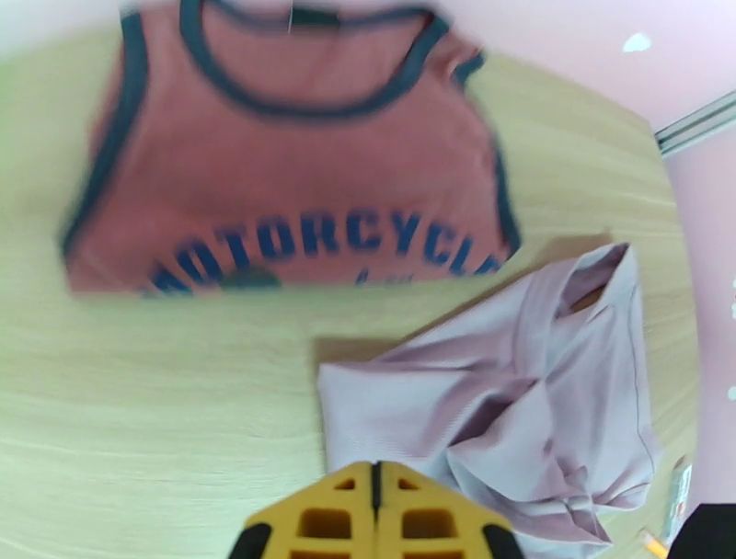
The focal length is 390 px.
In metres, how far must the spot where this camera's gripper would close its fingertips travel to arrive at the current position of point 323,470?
0.140

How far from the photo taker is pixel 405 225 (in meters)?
0.224

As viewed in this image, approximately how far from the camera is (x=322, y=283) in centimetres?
21.3

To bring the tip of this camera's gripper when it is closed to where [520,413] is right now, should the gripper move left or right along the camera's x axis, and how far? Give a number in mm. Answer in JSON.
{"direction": "right", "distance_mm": 79}

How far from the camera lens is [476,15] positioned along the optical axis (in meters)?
0.275

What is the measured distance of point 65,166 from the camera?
183mm

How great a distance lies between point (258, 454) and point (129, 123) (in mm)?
211

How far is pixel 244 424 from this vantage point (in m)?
0.202

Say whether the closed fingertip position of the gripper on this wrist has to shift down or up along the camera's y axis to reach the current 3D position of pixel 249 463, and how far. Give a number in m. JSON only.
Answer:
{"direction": "down", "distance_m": 0.054}

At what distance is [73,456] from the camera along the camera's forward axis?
159 millimetres

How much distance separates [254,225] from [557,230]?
9.69 inches

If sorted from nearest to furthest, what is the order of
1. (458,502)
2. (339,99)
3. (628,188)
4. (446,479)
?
(458,502) → (446,479) → (339,99) → (628,188)

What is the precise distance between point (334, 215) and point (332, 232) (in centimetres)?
1.0

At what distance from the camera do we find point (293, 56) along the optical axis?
23.2 cm

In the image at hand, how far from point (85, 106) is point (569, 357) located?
431 millimetres

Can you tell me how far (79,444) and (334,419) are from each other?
0.165 meters

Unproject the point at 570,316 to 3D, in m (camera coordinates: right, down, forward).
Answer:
(0.162, 0.025, 0.291)

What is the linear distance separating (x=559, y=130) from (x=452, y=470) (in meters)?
0.330

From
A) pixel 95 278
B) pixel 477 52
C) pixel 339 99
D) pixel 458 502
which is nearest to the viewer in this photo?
pixel 458 502

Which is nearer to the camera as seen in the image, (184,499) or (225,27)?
(184,499)

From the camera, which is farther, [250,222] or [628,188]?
[628,188]

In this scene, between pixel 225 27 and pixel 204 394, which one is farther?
pixel 225 27

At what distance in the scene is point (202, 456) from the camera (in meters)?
0.190

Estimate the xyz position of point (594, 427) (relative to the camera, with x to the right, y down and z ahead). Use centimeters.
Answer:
(19.8, 12.7, 28.8)

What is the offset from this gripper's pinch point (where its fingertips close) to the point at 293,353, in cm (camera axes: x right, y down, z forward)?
(-4.9, -1.0, 12.8)

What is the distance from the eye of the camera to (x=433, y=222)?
232 mm

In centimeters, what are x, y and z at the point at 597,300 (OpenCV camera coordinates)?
(19.7, 1.2, 30.1)
